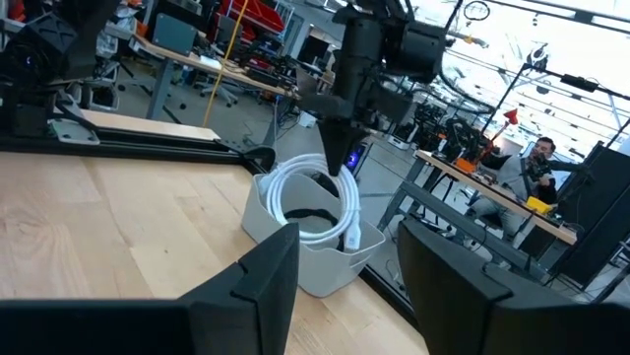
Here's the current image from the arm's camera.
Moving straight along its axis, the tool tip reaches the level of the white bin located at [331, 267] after 24.4 cm.
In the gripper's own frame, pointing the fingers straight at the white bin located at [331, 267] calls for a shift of 0.6 cm to the right and 19.3 cm down.
